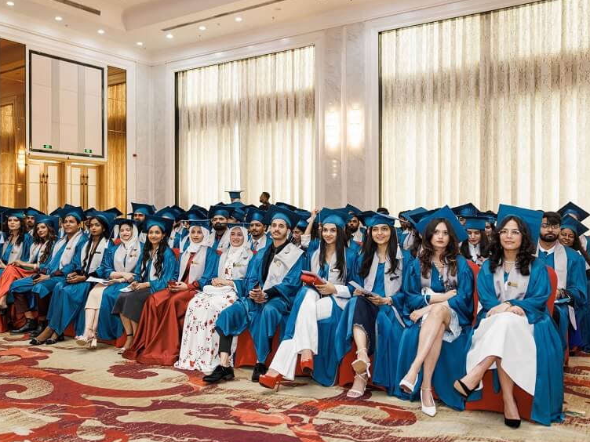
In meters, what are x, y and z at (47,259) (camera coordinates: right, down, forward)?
(-2.93, 0.45, 6.59)

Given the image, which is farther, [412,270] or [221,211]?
[221,211]

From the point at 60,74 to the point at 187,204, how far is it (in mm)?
4655

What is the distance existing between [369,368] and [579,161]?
8189mm

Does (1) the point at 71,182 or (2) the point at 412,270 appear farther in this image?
(1) the point at 71,182

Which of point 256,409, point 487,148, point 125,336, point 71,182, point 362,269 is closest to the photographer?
point 256,409

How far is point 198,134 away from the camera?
1540 centimetres

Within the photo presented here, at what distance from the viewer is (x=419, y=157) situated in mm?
12080

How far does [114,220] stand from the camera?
617 centimetres

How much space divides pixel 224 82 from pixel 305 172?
11.4ft

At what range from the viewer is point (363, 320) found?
407cm

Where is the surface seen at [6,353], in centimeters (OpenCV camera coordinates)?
(-267, 123, 515)

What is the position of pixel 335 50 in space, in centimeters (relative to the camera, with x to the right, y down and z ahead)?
(91, -386, 1283)

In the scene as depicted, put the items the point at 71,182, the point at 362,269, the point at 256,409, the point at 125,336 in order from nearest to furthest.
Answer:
1. the point at 256,409
2. the point at 362,269
3. the point at 125,336
4. the point at 71,182

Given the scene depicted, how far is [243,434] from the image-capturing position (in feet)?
10.5

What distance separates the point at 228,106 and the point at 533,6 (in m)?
7.46

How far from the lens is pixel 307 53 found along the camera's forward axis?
44.1ft

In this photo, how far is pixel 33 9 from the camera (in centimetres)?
1253

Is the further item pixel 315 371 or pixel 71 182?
pixel 71 182

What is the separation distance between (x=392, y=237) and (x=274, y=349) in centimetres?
129

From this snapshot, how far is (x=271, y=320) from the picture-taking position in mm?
4430

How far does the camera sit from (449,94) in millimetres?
11653

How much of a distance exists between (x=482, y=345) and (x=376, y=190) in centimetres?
907
